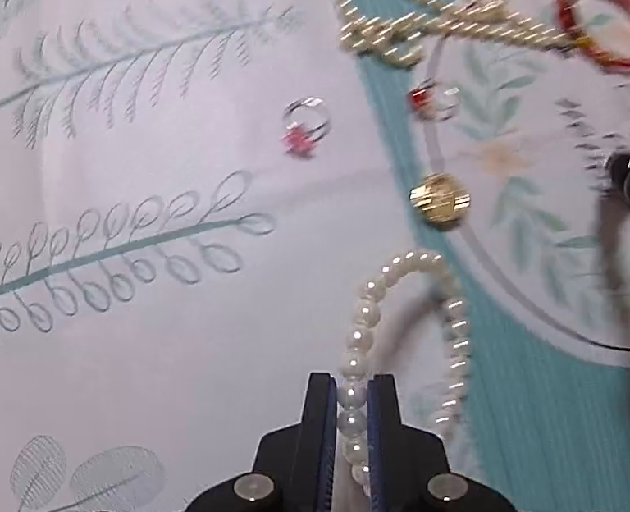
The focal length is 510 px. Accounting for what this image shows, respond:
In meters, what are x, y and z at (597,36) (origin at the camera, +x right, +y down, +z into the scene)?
(0.145, -0.115, 0.215)

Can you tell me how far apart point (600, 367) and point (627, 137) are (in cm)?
11.1

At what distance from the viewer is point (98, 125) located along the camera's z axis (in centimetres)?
19.0

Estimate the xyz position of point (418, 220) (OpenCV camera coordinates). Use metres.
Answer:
(0.039, -0.014, 0.187)

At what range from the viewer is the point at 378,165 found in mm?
192

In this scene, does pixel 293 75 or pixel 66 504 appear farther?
pixel 293 75

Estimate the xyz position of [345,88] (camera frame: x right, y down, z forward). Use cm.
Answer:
(1.2, -6.9, 19.8)

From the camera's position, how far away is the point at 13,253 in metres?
0.18

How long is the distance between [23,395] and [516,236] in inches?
7.98

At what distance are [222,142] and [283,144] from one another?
0.93 inches

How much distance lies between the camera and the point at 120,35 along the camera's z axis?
0.20 meters

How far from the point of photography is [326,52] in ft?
0.66

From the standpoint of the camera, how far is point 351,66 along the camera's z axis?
0.20 metres

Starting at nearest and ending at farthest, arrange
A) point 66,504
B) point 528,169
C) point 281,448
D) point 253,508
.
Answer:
point 253,508 < point 281,448 < point 66,504 < point 528,169

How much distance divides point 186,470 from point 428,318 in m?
0.10

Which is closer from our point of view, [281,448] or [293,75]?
[281,448]

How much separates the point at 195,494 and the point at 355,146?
14.3cm

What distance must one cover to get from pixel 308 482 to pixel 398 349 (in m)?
0.10

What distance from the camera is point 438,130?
197 millimetres

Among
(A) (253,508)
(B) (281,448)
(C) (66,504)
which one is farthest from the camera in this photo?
(C) (66,504)

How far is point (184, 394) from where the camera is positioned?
0.17m

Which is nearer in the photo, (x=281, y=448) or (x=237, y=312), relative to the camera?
(x=281, y=448)

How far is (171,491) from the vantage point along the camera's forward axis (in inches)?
6.35
